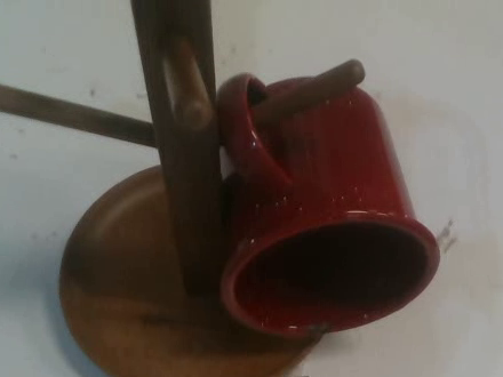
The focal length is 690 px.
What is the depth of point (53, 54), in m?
0.456
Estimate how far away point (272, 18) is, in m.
0.492
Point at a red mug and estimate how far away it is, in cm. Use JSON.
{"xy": [329, 248], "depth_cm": 37.0}
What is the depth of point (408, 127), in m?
0.464
